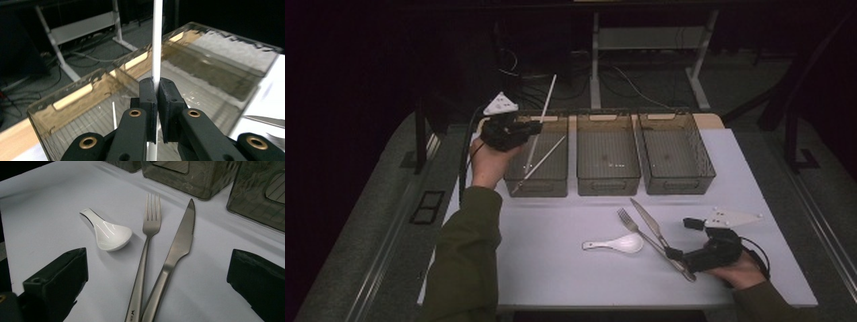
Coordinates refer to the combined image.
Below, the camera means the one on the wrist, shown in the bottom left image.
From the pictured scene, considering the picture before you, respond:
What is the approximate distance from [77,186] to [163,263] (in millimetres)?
273

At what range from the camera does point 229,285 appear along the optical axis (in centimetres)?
13.0

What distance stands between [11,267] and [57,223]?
0.089m

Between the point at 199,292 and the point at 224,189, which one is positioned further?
the point at 224,189

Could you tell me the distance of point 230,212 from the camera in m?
0.187

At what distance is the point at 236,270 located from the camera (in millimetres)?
79

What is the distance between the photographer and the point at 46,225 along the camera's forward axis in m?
0.244

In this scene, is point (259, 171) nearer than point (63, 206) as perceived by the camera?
Yes

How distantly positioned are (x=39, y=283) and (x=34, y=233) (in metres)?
0.231

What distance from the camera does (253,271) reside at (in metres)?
0.070

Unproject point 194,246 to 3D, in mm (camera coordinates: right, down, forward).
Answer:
(58, 6, 164)

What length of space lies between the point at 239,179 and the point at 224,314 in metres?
0.140

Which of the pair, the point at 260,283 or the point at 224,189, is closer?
the point at 260,283

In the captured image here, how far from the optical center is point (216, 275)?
0.454 feet

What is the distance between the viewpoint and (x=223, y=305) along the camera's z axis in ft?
0.397

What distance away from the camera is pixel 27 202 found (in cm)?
31.1

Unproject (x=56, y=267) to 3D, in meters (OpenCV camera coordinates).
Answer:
(-0.038, 0.012, 0.065)
